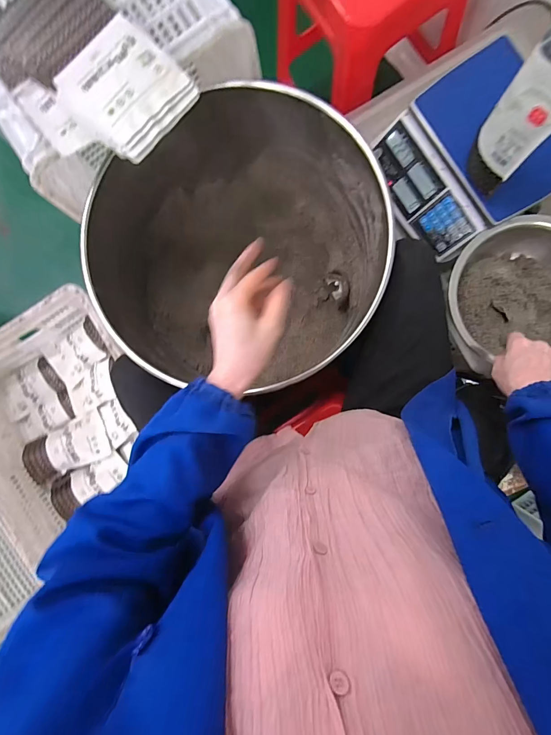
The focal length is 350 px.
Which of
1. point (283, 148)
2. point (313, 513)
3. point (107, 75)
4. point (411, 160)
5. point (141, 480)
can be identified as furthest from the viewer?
point (283, 148)

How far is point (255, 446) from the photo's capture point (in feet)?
1.828

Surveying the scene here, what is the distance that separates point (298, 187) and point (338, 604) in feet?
2.622

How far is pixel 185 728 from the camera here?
170 mm

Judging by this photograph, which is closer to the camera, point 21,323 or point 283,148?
point 283,148

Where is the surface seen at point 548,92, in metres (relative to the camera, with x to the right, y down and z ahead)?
(0.317, -0.318, 0.407)

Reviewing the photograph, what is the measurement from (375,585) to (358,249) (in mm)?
722

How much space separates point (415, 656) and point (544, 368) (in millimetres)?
442

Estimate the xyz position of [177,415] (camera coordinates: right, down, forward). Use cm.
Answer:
(-10.4, 5.2, 37.1)

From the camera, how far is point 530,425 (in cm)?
44.4

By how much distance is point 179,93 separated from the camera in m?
0.502

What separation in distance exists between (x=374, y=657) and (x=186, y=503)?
0.220 metres

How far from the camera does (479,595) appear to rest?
204 millimetres

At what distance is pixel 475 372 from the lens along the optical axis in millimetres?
698

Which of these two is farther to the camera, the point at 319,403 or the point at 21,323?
the point at 21,323

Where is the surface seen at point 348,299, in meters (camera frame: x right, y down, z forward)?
(0.179, -0.164, 0.848)

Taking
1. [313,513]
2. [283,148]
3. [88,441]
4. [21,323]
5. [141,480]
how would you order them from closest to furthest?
[313,513], [141,480], [283,148], [21,323], [88,441]

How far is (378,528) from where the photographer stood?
0.898 feet

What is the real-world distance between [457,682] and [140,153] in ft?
2.110

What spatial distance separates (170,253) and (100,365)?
342mm

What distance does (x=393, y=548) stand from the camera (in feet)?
0.817

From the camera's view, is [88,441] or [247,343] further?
[88,441]

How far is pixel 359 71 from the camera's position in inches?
28.82
